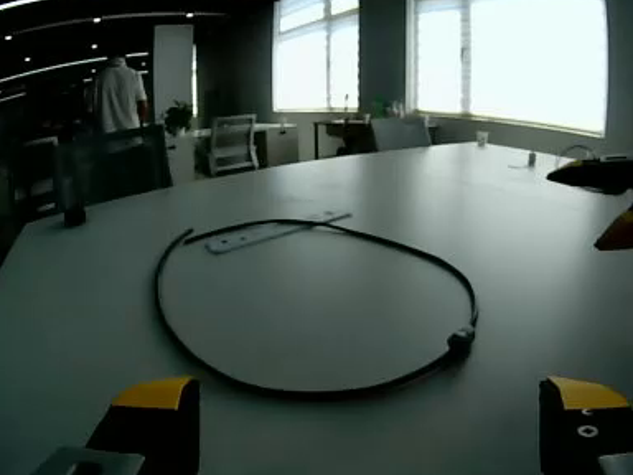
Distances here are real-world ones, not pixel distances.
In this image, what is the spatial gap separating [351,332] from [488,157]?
4.706ft

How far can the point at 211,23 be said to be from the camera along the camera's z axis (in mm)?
6050

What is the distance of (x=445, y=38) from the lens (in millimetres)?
2546

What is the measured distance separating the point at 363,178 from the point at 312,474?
0.915m

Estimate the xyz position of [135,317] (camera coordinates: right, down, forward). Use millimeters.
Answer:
(-227, 98, 386)

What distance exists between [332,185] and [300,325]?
63.7 cm

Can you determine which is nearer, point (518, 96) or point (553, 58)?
point (553, 58)

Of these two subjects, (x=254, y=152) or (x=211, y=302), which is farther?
(x=254, y=152)

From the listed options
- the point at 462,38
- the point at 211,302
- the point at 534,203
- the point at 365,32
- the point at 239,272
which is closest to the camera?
the point at 211,302

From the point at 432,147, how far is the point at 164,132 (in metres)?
1.308

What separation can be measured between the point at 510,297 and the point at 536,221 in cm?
34.8

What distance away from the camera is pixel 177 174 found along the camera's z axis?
10.527 feet

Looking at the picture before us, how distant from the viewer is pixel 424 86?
9.496ft

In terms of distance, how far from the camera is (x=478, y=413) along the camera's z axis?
0.233 m

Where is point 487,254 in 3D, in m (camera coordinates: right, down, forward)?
(0.267, 0.029, 0.503)

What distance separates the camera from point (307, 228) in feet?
2.131

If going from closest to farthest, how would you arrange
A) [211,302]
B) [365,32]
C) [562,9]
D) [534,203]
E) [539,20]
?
[211,302] < [534,203] < [562,9] < [539,20] < [365,32]

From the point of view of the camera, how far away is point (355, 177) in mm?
1060

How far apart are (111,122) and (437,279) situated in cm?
262.3

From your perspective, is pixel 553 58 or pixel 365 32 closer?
pixel 553 58

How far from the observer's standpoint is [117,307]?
40.5 centimetres

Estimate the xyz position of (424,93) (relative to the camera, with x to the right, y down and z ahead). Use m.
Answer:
(0.963, -1.335, 2.912)

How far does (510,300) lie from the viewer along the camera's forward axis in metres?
0.377
